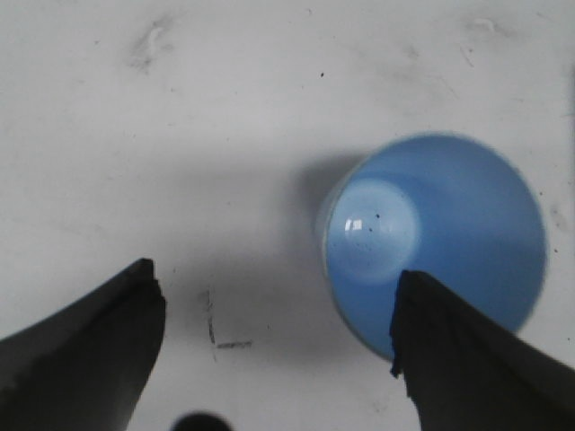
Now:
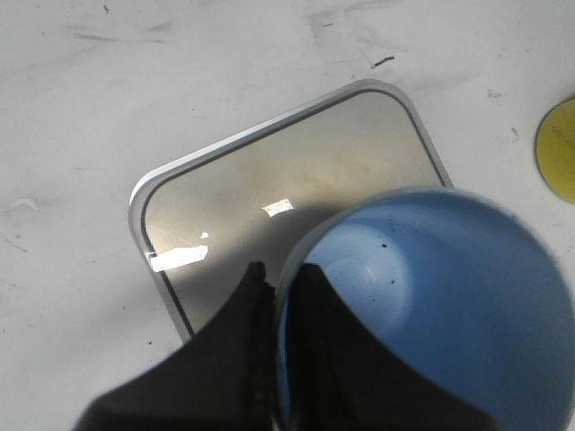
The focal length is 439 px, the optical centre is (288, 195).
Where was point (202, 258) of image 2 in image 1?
out of view
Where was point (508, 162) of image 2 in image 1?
out of view
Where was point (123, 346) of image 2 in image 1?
hidden
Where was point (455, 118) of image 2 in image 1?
out of view
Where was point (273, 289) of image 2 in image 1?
on the gripper
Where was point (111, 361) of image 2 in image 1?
hidden
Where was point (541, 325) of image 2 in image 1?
out of view
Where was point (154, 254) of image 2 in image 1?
out of view
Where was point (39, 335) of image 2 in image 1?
hidden
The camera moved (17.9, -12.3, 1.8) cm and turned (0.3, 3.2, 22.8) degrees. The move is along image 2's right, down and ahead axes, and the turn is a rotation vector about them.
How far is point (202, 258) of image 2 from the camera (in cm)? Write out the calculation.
Match in image 1: out of view, so can't triangulate
Depth ≈ 19.1 cm
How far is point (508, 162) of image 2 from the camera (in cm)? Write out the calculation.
Match in image 1: out of view, so can't triangulate
Depth ≈ 25.7 cm
